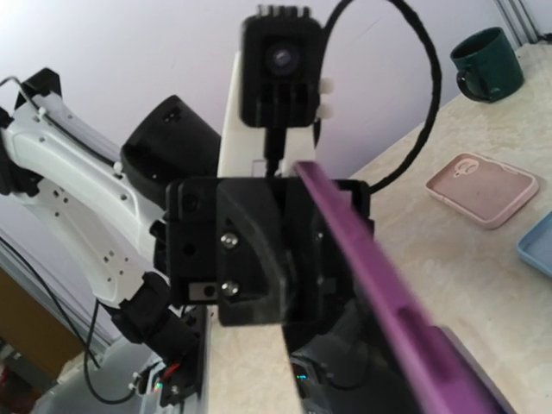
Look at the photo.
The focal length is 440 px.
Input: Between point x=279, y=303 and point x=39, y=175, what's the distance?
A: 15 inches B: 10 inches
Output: A: 15 inches
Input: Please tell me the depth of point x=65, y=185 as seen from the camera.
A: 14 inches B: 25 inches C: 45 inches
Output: A: 14 inches
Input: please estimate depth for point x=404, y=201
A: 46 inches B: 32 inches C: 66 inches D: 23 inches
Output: D: 23 inches
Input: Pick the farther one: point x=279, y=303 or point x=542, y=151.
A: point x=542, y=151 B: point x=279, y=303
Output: A: point x=542, y=151
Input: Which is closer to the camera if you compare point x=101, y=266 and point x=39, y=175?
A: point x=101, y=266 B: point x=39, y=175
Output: B: point x=39, y=175
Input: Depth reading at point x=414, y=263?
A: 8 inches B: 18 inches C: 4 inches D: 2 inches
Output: B: 18 inches
